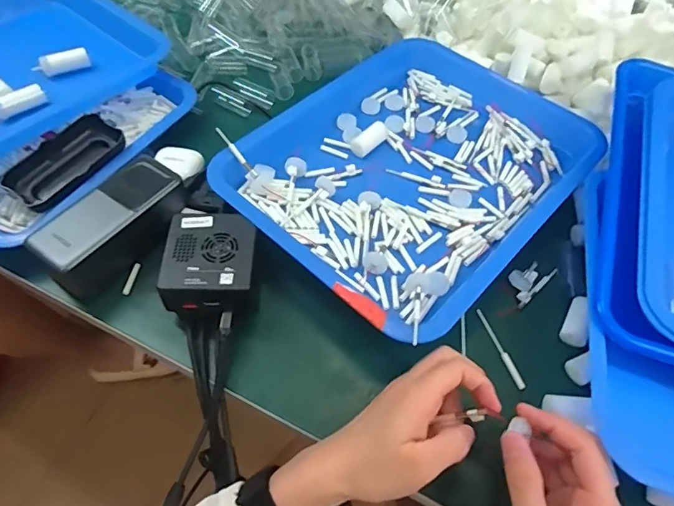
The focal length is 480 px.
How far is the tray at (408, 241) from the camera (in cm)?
48.1
